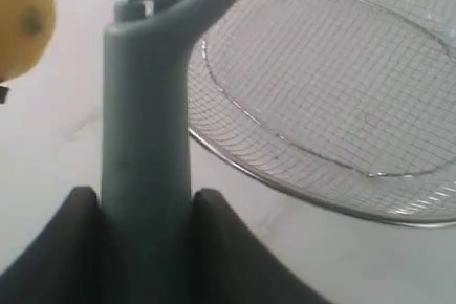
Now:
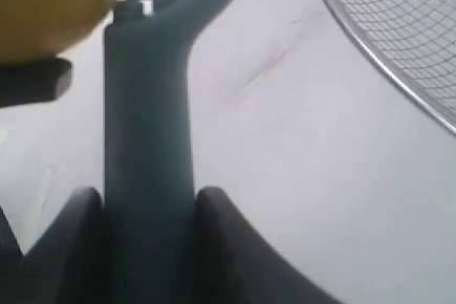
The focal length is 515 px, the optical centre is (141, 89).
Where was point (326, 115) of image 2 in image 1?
hidden
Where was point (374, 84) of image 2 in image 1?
hidden
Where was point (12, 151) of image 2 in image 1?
out of view
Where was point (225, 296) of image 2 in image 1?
on the gripper
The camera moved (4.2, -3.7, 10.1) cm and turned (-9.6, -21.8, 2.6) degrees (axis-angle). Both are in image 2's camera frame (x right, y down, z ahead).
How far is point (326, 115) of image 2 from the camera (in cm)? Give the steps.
Match in image 1: hidden, so can't triangulate
Depth by eye: about 29.0 cm
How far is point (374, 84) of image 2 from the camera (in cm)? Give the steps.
Match in image 1: hidden, so can't triangulate
Depth by eye: about 27.6 cm
